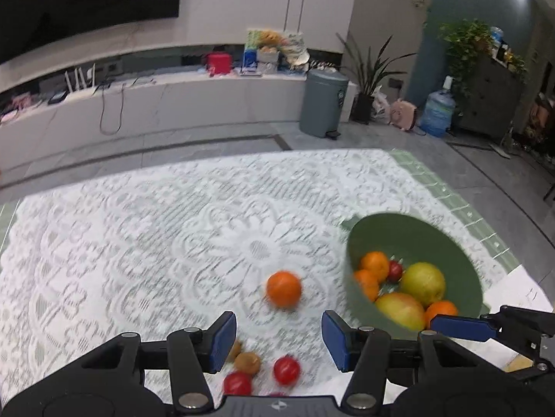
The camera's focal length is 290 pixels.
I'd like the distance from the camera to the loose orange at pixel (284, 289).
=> approximately 0.326 m
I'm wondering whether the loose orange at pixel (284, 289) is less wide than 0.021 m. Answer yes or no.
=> no
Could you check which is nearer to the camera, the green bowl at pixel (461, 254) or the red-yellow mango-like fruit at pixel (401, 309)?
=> the red-yellow mango-like fruit
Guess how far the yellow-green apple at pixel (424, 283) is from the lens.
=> approximately 0.330 m
